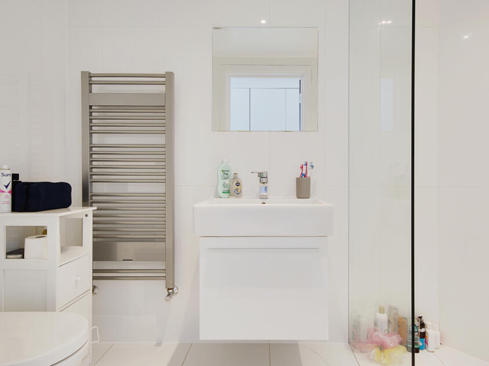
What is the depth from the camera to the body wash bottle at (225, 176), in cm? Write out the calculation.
Edges: (224, 160), (223, 198)
Actual span across the line of sight ≈ 20.9 cm
Span in the image = √((224 − 223)² + (198 − 160)²) = 38 px
Focal length ≈ 310 px
Depth = focal length × actual span / span in the image = 310 × 20.9 / 38 = 170.5 cm
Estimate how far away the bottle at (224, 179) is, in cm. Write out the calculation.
Edges: (224, 160), (223, 198)
Actual span across the line of sight ≈ 20.7 cm
Span in the image = √((224 − 223)² + (198 − 160)²) = 38 px
Depth = focal length × actual span / span in the image = 310 × 20.7 / 38 = 168.9 cm
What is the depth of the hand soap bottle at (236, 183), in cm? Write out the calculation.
Edges: (236, 172), (235, 197)
Actual span across the line of sight ≈ 13.3 cm
Span in the image = √((236 − 235)² + (197 − 172)²) = 25 px
Depth = focal length × actual span / span in the image = 310 × 13.3 / 25 = 164.9 cm
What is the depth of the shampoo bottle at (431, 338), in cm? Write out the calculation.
Edges: (430, 321), (431, 351)
Actual span across the line of sight ≈ 16.6 cm
Span in the image = √((431 − 430)² + (351 − 321)²) = 30 px
Depth = focal length × actual span / span in the image = 310 × 16.6 / 30 = 171.5 cm
